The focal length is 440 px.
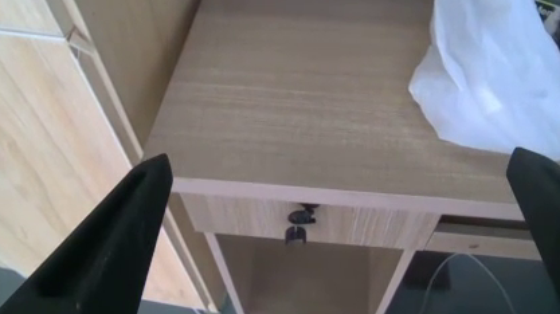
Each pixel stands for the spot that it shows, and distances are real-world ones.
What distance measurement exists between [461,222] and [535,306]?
2.383 feet

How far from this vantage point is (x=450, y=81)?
41.9 centimetres

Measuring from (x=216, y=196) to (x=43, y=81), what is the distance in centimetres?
20.3

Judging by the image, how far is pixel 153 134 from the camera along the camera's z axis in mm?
456

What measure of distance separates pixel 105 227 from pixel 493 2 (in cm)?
42.2

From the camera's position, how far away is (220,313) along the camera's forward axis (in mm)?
1034

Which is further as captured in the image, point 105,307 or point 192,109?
point 192,109

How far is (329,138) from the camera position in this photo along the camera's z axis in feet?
1.475

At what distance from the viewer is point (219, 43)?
1.781 ft

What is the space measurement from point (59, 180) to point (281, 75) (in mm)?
338

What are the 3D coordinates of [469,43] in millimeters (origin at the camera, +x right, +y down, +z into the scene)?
(182, -109, 413)

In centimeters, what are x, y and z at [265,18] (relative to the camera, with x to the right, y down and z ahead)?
(-1.9, -18.0, 57.4)

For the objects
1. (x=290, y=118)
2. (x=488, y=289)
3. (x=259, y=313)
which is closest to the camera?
(x=290, y=118)

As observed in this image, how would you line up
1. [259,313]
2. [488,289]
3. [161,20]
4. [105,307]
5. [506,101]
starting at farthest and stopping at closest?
[488,289], [259,313], [161,20], [506,101], [105,307]

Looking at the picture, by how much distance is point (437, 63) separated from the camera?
441mm

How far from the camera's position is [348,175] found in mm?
422

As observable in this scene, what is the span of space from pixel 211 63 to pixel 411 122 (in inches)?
9.51

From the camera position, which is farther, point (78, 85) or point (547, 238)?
point (78, 85)

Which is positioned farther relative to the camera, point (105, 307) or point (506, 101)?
point (506, 101)

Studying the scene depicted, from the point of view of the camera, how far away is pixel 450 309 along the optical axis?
101.3 centimetres

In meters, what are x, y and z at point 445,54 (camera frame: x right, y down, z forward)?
(0.165, -0.102, 0.429)

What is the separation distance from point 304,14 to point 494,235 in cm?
36.5

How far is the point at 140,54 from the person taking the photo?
492 mm
